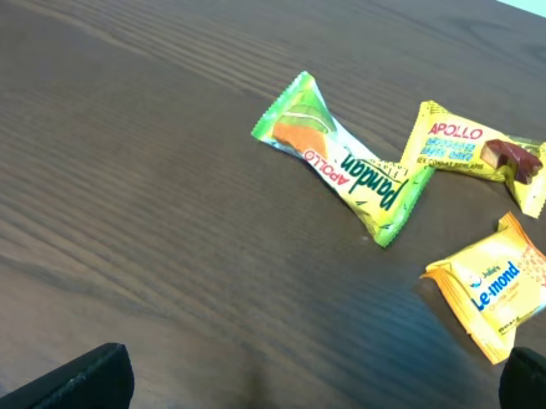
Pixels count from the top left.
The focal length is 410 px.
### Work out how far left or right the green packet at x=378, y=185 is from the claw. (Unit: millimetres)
Just about 38 mm to the right.

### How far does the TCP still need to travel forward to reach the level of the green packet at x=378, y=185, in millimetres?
155 mm more.

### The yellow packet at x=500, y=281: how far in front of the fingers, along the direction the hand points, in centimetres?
Roughly 11.2 cm ahead of the tips.

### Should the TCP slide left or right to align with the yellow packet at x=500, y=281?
Confirmed: right.

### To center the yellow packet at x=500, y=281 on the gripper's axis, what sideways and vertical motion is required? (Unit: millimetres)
Shift 101 mm to the right and 52 mm down.

